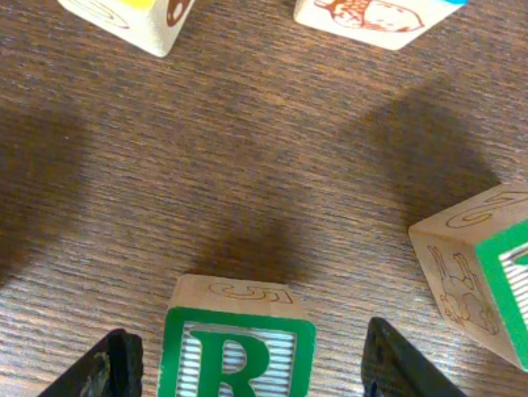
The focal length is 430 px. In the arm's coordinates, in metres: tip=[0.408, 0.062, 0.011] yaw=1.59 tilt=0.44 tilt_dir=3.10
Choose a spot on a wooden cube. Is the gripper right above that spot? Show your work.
Wooden cube: pixel (241, 330)
Where the gripper would land: (233, 351)
Offset right in the picture: about 0.001 m
Offset up in the picture: about 0.008 m
Picture right, in the arm's axes = (cos(yaw), sin(yaw)) = (cos(1.59), sin(1.59)) = (-0.019, 1.000)
Picture up, in the arm's axes = (-sin(yaw), cos(yaw)) = (-1.000, -0.019)
Move = offset right * picture right + offset up * picture up = 0.001 * (-0.019, 1.000) + 0.008 * (-1.000, -0.019) = (-0.008, 0.001) m
New position = tip + move = (0.408, 0.062) + (-0.008, 0.001) = (0.400, 0.063) m
Distance to move = sqrt((-0.008)^2 + 0.001^2) = 0.008 m
Lined up (within 0.02 m)? 0.008 < 0.02, so yes
